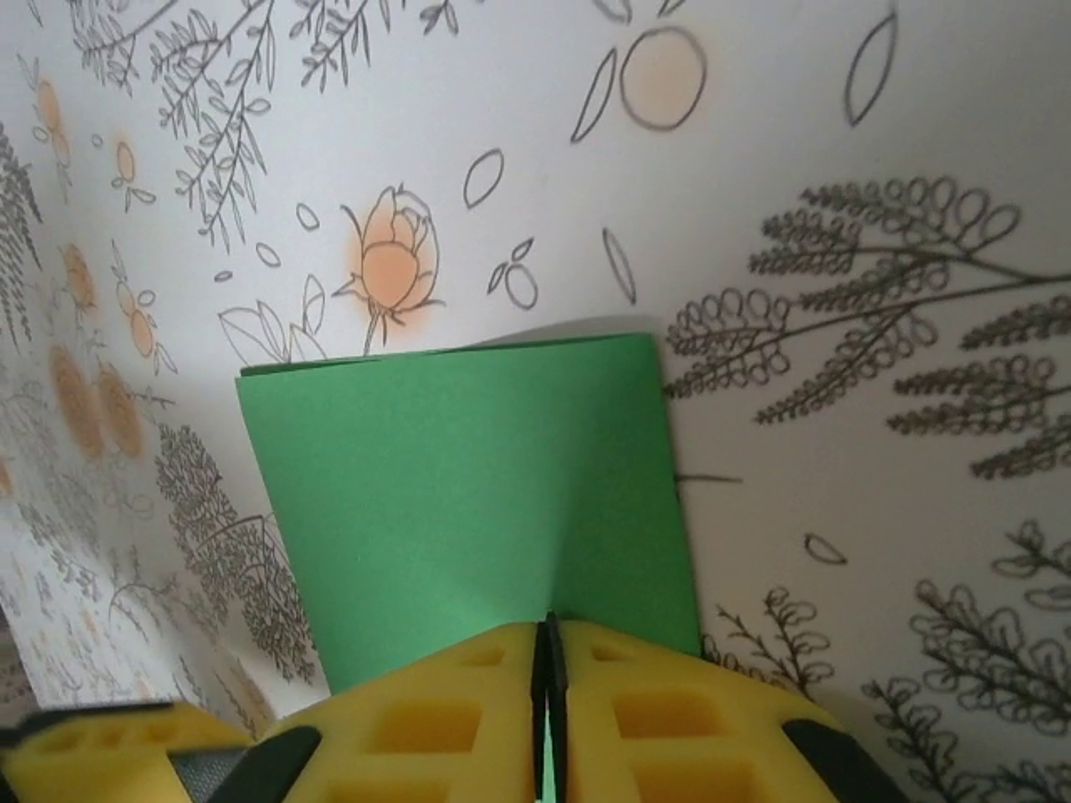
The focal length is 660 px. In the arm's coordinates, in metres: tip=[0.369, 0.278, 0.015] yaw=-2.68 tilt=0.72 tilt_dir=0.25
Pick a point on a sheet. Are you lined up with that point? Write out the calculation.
Sheet: at (454, 485)
Going straight down, the gripper lands at: (555, 644)
Offset right in the picture: about -0.017 m
Offset up in the picture: about 0.021 m
Picture right, in the arm's axes = (cos(yaw), sin(yaw)) = (cos(-2.68), sin(-2.68)) = (-0.895, -0.445)
Picture up, in the arm's axes = (-sin(yaw), cos(yaw)) = (0.445, -0.895)
Move = offset right * picture right + offset up * picture up = -0.017 * (-0.895, -0.445) + 0.021 * (0.445, -0.895) = (0.025, -0.011) m
Goal = tip + move = (0.369, 0.278) + (0.025, -0.011) = (0.394, 0.267) m
Length of the move = sqrt(0.025^2 + (-0.011)^2) = 0.027 m
Lined up (within 0.02 m)? 0.027 >= 0.02, so no
